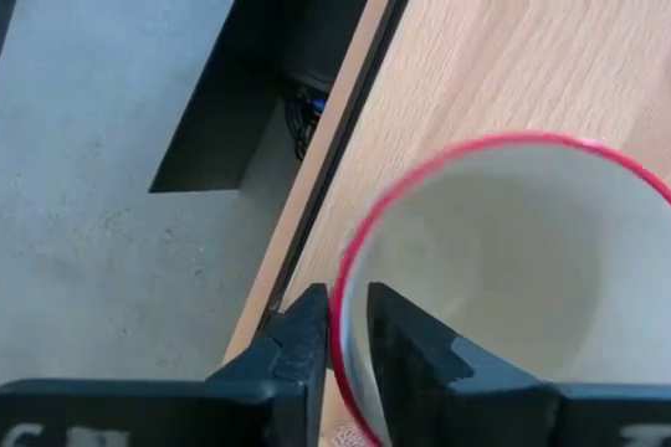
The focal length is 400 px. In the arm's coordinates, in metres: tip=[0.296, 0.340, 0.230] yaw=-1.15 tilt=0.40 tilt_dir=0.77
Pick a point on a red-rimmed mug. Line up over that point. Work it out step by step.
Red-rimmed mug: at (582, 265)
Going straight down, the gripper lands at: (345, 297)
Offset right in the picture ≈ 0.079 m
Offset up in the picture ≈ 0.006 m
Picture right, in the arm's axes = (cos(yaw), sin(yaw)) = (cos(-1.15), sin(-1.15)) = (0.408, -0.913)
Picture up, in the arm's axes = (-sin(yaw), cos(yaw)) = (0.913, 0.408)
Move = offset right × picture right + offset up × picture up = 0.079 × (0.408, -0.913) + 0.006 × (0.913, 0.408) = (0.038, -0.070) m
Target = tip + move = (0.296, 0.340) + (0.038, -0.070) = (0.334, 0.270) m
Distance to move = √(0.038² + (-0.070)²) = 0.080 m
Lined up before the move (within 0.02 m)? 0.080 ≥ 0.02, so no
